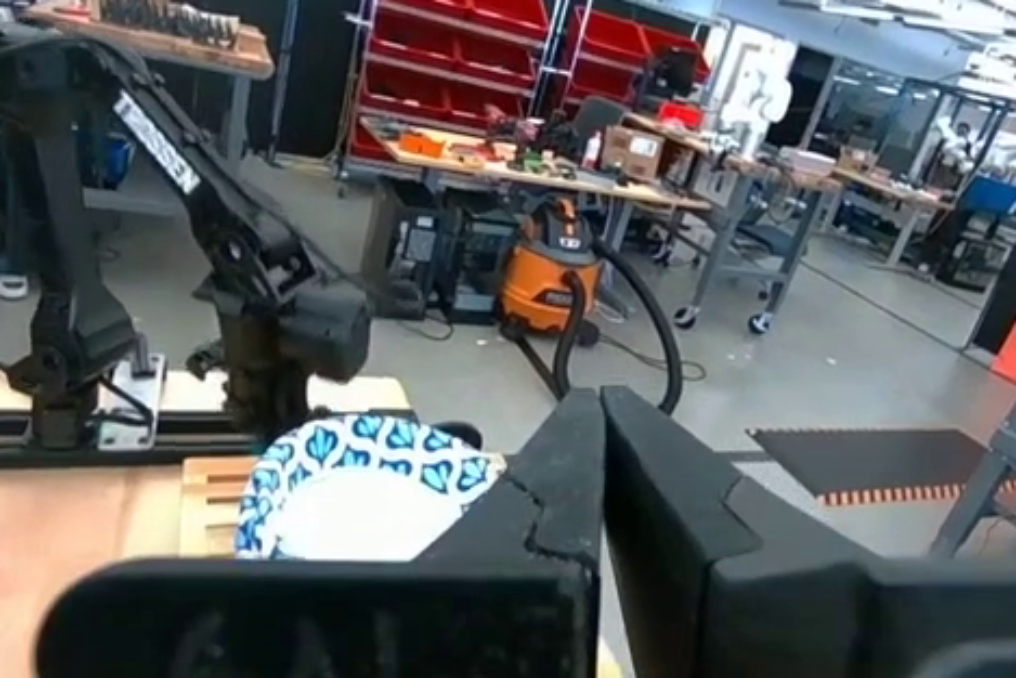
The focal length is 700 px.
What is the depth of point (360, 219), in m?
4.16
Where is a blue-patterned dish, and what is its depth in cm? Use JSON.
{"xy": [345, 449], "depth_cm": 49.2}
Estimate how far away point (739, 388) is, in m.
3.40
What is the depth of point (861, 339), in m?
4.60
